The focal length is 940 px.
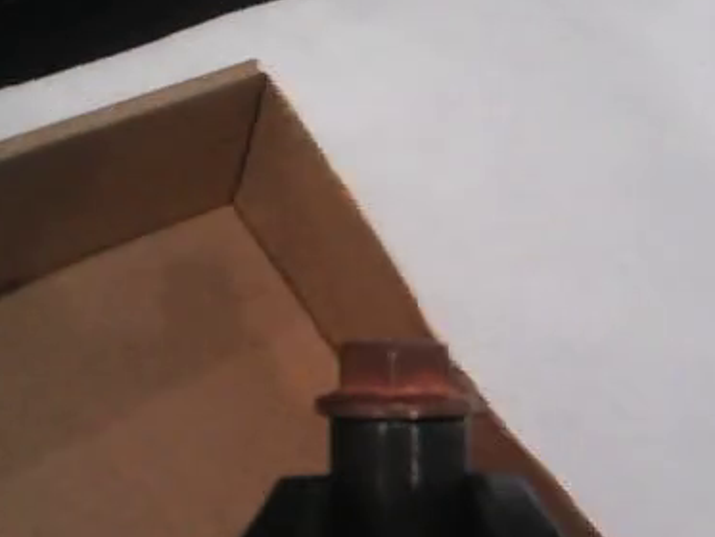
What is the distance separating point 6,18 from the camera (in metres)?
0.277

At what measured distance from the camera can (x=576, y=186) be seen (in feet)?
1.008

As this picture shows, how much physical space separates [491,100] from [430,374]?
21.7 cm

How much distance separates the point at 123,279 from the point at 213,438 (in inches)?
1.82

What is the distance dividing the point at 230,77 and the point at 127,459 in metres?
0.089

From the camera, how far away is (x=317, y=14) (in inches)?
12.14

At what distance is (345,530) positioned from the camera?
10.6 cm

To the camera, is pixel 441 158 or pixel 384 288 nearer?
pixel 384 288

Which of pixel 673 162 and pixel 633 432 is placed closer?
pixel 633 432

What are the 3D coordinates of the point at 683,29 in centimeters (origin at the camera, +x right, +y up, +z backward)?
(12.6, 9.2, -36.7)

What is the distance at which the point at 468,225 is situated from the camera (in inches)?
11.21

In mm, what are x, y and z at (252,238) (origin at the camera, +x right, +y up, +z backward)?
(-28, 8, -250)

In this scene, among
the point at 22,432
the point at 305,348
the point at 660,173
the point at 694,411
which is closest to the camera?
the point at 22,432

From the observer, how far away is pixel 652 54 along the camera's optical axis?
13.90 inches

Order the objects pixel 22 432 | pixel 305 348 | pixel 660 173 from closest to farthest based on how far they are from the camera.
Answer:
pixel 22 432, pixel 305 348, pixel 660 173

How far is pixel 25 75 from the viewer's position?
0.870 feet

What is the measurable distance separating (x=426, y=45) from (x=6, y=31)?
5.08 inches

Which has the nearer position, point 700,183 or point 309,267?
point 309,267

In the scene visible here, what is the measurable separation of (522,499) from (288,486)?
0.027 m

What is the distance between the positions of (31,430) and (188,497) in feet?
0.123

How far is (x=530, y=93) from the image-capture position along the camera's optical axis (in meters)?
0.322

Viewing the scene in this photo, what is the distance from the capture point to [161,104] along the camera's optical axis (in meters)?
0.201

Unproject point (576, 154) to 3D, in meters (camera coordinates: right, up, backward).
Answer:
(0.073, 0.038, -0.315)
